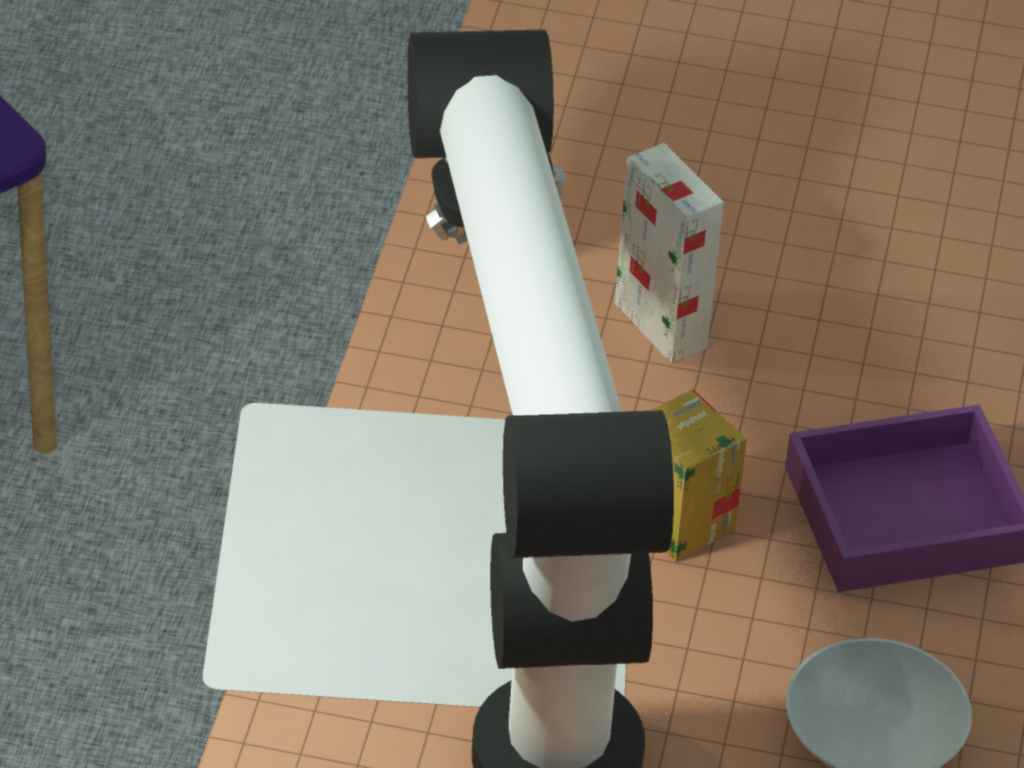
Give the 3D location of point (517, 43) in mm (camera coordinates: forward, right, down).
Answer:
(3141, 5, -285)

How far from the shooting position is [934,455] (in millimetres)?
3300

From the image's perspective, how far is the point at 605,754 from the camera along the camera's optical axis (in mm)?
2995

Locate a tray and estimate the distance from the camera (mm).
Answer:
(908, 497), 3262 mm

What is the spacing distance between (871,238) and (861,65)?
25.4 centimetres

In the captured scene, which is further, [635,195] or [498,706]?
[635,195]

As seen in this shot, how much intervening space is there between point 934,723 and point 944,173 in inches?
27.65

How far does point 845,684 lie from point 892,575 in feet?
0.438

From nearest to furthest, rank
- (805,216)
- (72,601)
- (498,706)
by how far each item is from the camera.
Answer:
1. (498,706)
2. (805,216)
3. (72,601)

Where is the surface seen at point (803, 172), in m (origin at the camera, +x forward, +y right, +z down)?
(3.570, 0.277, -0.201)

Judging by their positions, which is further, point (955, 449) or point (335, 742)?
point (955, 449)

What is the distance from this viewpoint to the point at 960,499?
3.263m

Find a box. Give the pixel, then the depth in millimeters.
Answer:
(668, 252), 3302 millimeters

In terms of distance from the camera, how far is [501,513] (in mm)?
3229

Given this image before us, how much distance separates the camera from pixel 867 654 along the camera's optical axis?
10.159ft

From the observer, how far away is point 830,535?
3.180m

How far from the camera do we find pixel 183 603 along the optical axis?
14.079 feet

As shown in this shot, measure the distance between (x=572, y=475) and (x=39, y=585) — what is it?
170.1 centimetres

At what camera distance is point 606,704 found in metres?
2.951
